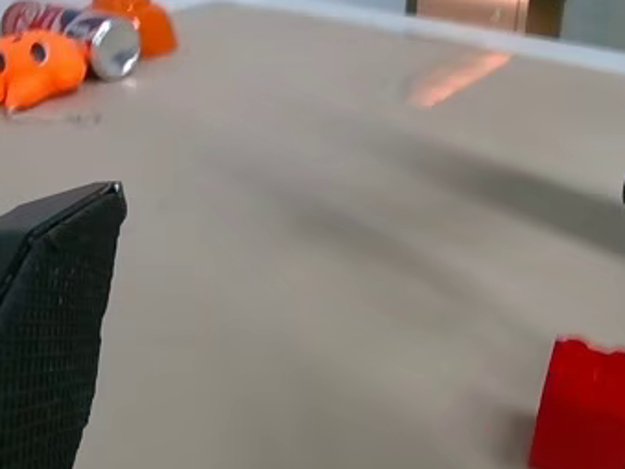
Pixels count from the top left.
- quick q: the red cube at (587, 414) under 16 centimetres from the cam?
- no
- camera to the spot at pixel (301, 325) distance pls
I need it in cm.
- ~32.1 centimetres
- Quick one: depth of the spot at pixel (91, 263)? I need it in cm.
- ~9.0 centimetres
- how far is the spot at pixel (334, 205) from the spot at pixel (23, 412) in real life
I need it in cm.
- ~35.4 centimetres
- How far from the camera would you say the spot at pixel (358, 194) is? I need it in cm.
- ~43.6 centimetres
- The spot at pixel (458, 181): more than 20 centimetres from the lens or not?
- yes
